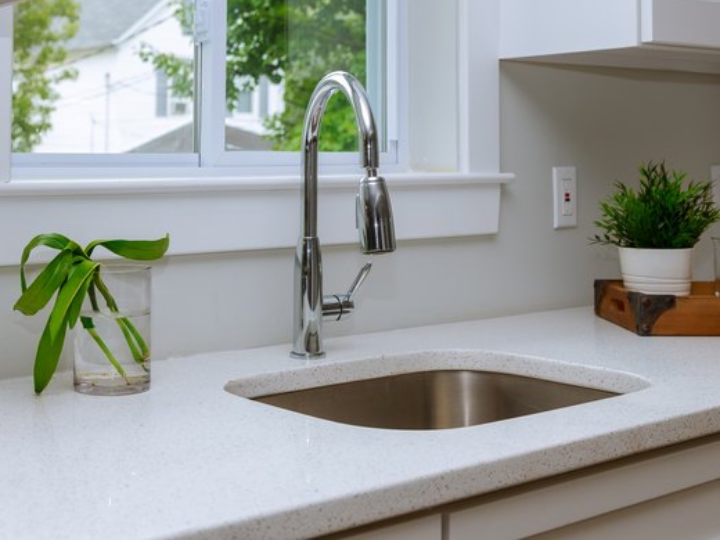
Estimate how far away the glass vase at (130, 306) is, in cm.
127.7
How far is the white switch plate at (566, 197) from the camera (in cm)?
202.0
